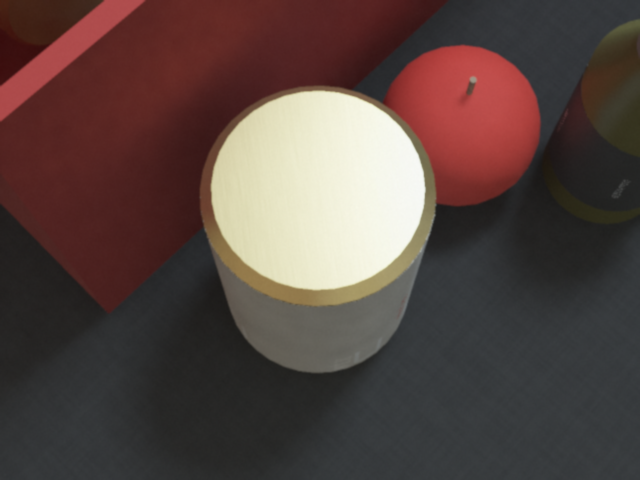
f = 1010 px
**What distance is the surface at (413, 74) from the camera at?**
Around 39.2 centimeters

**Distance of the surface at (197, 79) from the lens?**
Around 32.3 centimeters

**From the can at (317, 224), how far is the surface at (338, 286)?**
Around 2.1 centimeters

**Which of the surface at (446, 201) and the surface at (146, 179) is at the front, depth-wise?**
The surface at (146, 179)

